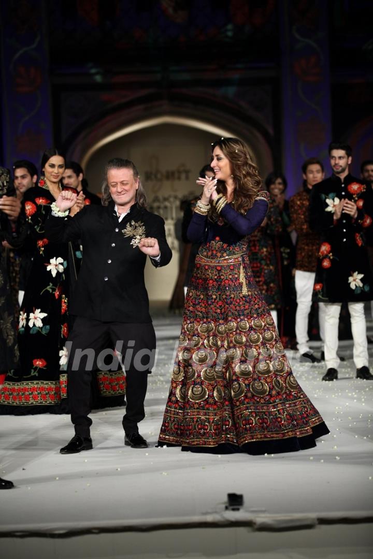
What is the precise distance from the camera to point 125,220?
811 centimetres

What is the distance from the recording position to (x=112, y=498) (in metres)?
6.42

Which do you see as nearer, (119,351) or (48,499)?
(48,499)

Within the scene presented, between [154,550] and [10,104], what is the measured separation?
18.1 meters

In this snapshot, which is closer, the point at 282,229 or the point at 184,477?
the point at 184,477

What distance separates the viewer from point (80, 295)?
806 cm

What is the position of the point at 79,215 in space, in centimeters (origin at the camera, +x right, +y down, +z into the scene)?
(-50, -30, 820)

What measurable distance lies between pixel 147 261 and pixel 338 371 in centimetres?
1690

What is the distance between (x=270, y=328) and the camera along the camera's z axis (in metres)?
8.09

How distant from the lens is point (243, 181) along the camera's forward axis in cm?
810

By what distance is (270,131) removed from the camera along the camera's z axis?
23531 mm

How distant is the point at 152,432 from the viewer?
884 centimetres

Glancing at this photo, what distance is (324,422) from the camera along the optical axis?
873cm

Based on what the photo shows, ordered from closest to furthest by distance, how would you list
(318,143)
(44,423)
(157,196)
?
1. (44,423)
2. (318,143)
3. (157,196)

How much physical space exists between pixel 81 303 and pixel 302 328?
618cm

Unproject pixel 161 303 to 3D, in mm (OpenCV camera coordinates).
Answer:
(-396, 379, 28172)

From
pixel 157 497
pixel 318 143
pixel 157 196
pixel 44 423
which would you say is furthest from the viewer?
pixel 157 196

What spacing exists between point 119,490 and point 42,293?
12.4 ft

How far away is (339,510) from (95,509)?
0.86 metres

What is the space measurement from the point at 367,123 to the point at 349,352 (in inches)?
369

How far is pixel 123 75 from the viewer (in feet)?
77.2

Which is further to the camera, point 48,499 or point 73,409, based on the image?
point 73,409

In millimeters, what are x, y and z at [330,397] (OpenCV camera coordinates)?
(861, 709, 10492)
